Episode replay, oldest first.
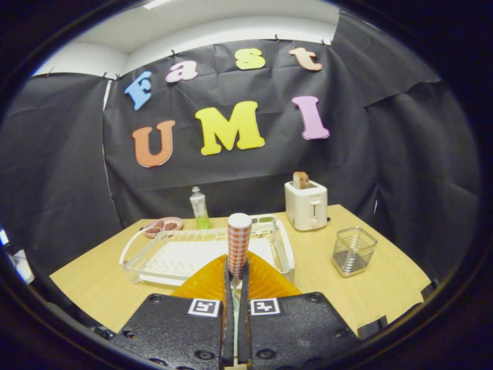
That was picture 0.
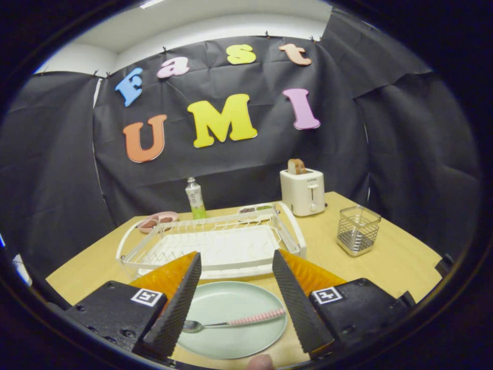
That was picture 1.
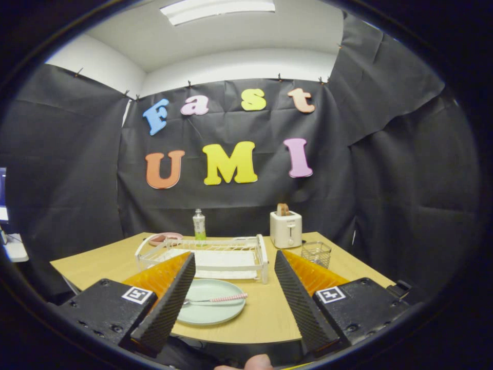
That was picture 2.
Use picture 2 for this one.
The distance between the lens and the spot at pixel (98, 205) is 757 mm.
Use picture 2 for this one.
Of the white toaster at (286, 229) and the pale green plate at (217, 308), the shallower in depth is the pale green plate.
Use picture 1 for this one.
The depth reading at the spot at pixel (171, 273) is 95 mm.
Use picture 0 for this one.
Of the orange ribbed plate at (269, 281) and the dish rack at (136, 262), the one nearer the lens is the orange ribbed plate.
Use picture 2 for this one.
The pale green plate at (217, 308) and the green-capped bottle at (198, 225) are 548 mm apart.
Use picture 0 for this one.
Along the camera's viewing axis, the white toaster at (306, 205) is 549 mm out.
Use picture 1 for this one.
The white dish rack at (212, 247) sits 444 mm from the camera.
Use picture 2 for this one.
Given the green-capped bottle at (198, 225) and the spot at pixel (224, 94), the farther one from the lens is the spot at pixel (224, 94).
